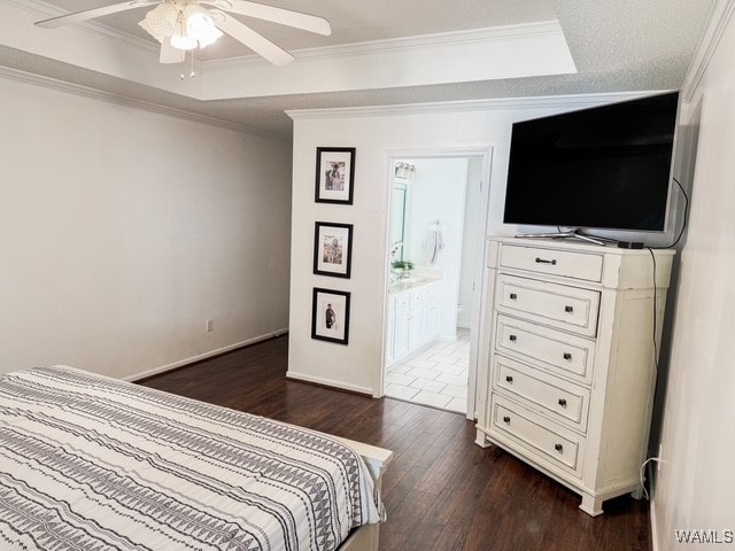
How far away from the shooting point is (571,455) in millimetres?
2627

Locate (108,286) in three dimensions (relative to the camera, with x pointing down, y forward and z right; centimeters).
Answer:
(9, 391, -211)

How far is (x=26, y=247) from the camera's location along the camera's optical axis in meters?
3.35

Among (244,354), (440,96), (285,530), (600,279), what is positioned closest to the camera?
(285,530)

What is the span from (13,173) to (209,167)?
175 centimetres

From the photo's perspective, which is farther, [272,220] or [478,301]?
[272,220]

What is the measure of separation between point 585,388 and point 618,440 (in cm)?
34

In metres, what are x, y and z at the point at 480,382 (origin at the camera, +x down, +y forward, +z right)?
(0.72, 3.24, 0.76)

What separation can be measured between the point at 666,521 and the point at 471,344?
185 cm

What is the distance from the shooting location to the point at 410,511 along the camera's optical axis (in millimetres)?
2529

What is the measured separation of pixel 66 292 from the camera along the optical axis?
3617 millimetres

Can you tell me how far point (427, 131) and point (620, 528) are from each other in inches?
111

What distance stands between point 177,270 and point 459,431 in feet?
9.55

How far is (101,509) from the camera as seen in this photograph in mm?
1406

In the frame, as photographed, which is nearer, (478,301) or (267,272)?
(478,301)

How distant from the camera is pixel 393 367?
4902 millimetres

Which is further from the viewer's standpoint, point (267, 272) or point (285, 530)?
point (267, 272)

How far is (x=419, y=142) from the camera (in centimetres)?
371

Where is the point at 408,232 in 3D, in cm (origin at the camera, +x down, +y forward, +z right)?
(-58, 644, 55)

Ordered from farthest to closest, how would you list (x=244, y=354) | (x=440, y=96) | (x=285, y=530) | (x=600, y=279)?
(x=244, y=354) → (x=440, y=96) → (x=600, y=279) → (x=285, y=530)

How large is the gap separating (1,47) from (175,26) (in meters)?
1.62

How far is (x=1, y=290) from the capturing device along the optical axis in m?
3.24

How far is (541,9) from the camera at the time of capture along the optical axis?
99.7 inches
